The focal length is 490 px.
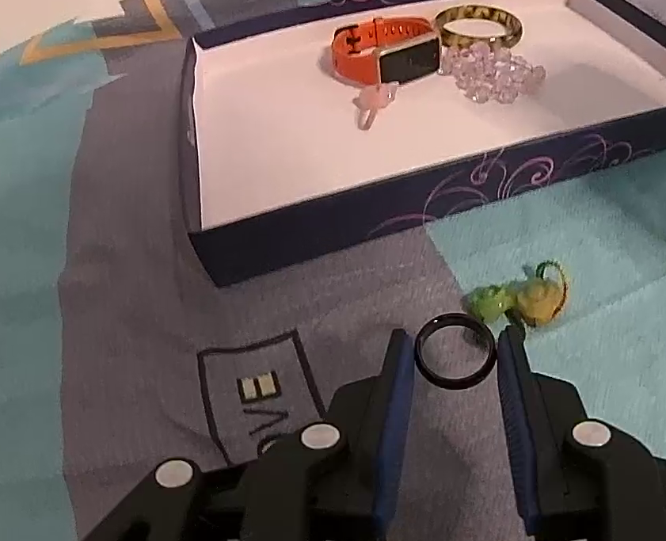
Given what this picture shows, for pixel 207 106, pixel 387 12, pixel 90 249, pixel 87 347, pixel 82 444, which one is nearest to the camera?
pixel 82 444

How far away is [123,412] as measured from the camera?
0.541ft

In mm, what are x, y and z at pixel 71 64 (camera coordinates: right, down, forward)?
(-228, -157, 337)

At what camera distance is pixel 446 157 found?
0.220m

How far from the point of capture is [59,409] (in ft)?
0.552

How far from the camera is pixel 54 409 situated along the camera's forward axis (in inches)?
6.63

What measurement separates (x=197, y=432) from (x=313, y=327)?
57mm

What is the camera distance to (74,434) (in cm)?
16.1

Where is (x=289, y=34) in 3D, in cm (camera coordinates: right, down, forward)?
(-3.5, -15.3, 29.6)

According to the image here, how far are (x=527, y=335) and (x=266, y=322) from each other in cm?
9.5

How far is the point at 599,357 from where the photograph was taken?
0.490 feet

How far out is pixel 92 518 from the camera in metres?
0.140

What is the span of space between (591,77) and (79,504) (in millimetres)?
338

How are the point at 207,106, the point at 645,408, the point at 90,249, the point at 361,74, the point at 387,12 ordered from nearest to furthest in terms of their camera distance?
the point at 645,408, the point at 90,249, the point at 361,74, the point at 207,106, the point at 387,12

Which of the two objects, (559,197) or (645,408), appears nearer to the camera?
(645,408)

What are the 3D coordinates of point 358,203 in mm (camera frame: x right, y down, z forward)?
(9, -24, 178)

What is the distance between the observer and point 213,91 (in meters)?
0.286

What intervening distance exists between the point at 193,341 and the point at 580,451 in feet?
0.475

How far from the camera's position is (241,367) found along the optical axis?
0.560 feet

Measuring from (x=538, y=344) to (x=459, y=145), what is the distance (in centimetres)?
11.1

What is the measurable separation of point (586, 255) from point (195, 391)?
6.26 inches

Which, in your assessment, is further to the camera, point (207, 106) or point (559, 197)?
point (207, 106)

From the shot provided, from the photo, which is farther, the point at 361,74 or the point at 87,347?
the point at 361,74
